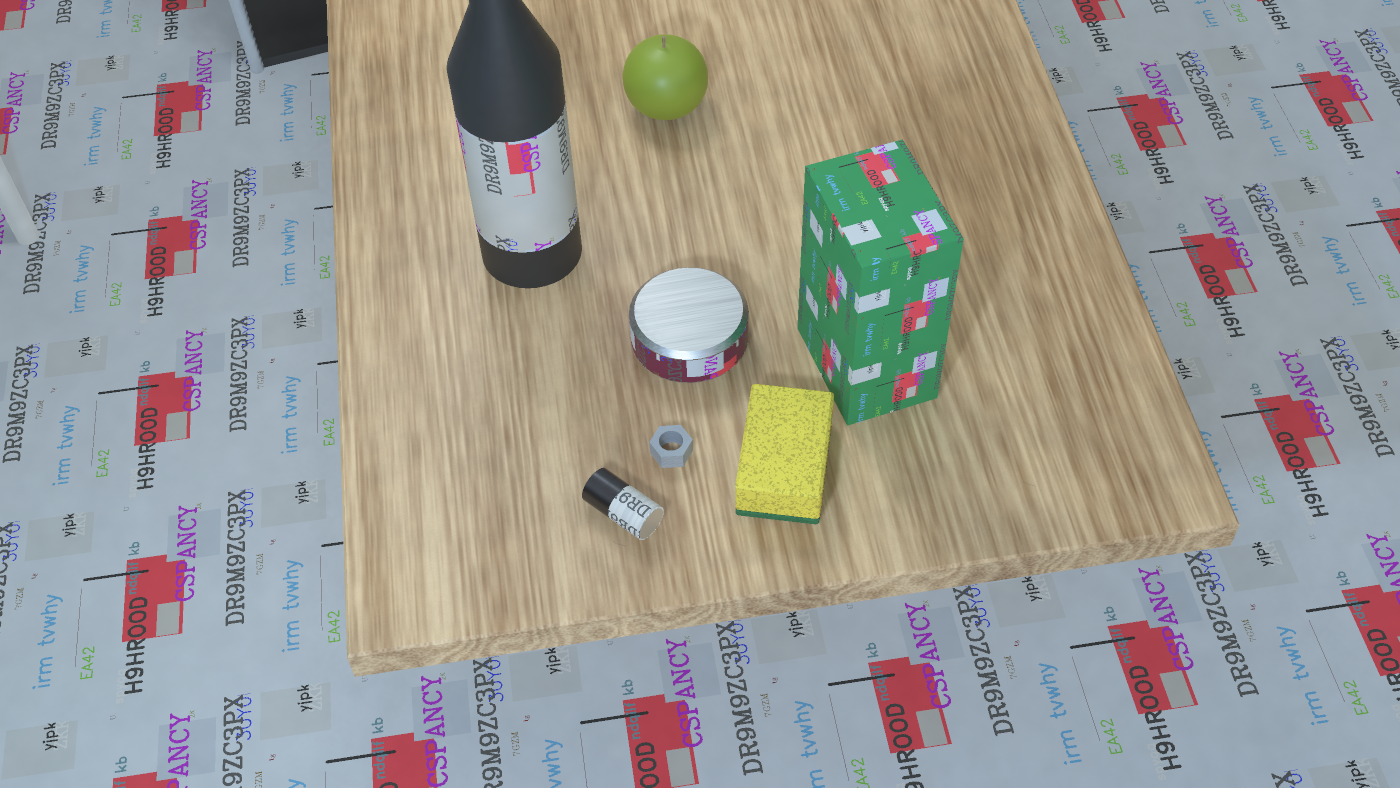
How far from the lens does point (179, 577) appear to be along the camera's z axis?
70.03 inches

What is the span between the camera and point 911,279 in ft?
3.332

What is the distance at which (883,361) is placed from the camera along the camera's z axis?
1.075m

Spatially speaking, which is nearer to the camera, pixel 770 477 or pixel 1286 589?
pixel 770 477

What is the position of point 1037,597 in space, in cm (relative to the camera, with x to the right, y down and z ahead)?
(36.4, 22.0, 174.4)

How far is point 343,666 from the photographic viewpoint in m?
1.710

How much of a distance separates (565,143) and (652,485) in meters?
0.245

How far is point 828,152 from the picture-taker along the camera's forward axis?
4.207 ft

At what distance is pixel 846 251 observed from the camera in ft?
3.311

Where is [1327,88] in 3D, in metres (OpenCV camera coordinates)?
(0.858, -0.418, 2.211)

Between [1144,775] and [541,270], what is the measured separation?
852 millimetres

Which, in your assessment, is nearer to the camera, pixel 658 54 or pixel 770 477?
pixel 770 477

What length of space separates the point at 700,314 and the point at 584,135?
0.239 meters

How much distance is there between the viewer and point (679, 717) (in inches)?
65.65

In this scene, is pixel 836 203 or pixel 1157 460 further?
pixel 1157 460

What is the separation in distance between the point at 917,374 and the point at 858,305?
0.106 metres

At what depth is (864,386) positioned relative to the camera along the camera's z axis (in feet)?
3.578

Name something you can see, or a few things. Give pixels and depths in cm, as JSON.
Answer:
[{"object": "nut", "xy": [668, 437], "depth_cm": 111.1}, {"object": "battery", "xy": [622, 503], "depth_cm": 105.7}]
